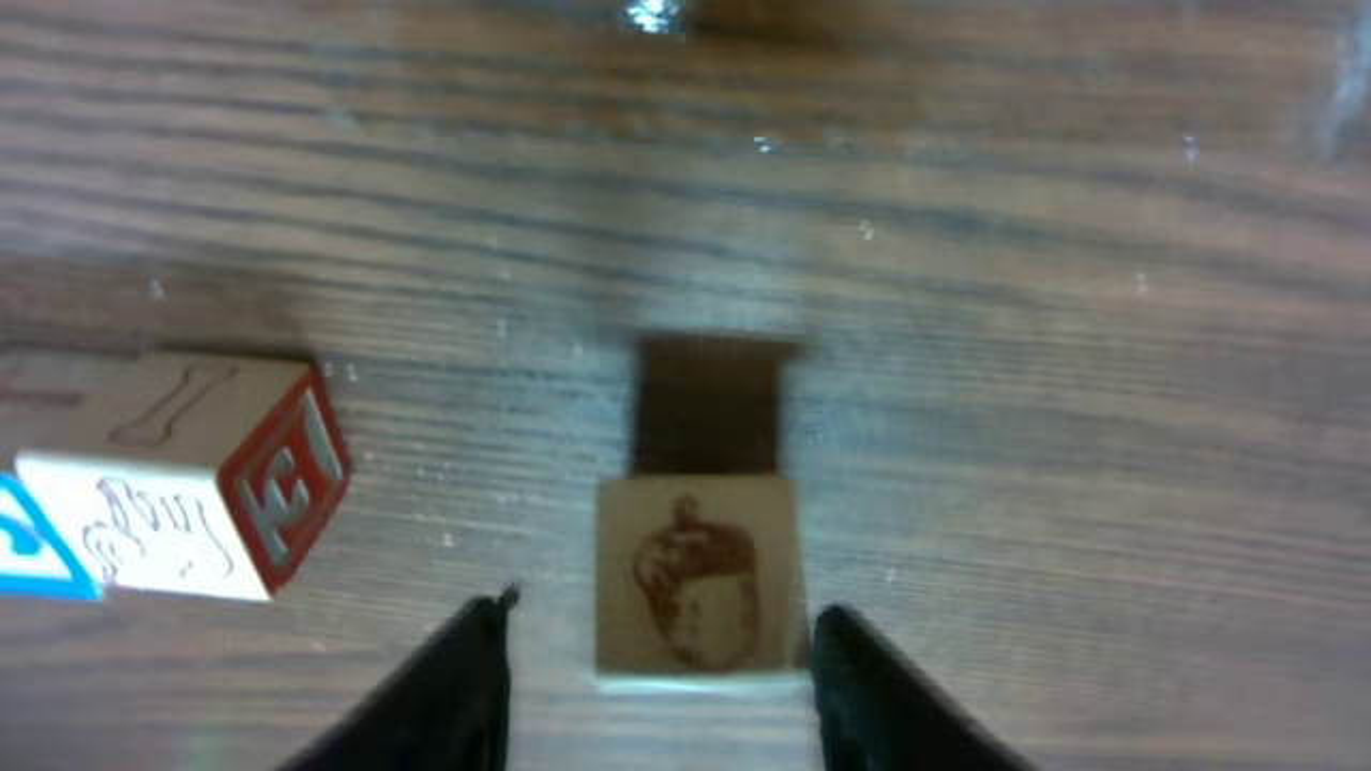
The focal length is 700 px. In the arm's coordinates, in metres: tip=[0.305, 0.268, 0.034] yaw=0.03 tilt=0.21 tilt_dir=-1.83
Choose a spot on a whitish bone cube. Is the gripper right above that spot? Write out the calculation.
Whitish bone cube: pixel (187, 474)
Going straight down, the gripper lands at: (693, 448)
Gap right in the image ≈ -0.073 m
Gap up in the image ≈ 0.014 m (measured in the arm's xy plane; from this camera angle, the point appears below the landing spot)
Image right, in the arm's axes = (cos(yaw), sin(yaw)) = (cos(0.03), sin(0.03)) = (1.000, 0.030)
Image up, in the arm's axes = (-sin(yaw), cos(yaw)) = (-0.030, 1.000)
Move = gap right * image right + gap up * image up = -0.073 * (1.000, 0.030) + 0.014 * (-0.030, 1.000) = (-0.073, 0.012) m
New position = tip + move = (0.305, 0.268) + (-0.073, 0.012) = (0.232, 0.280) m
Distance to move = sqrt((-0.073)^2 + 0.012^2) = 0.074 m
Lined up (within 0.02 m)? 0.074 >= 0.02, so no
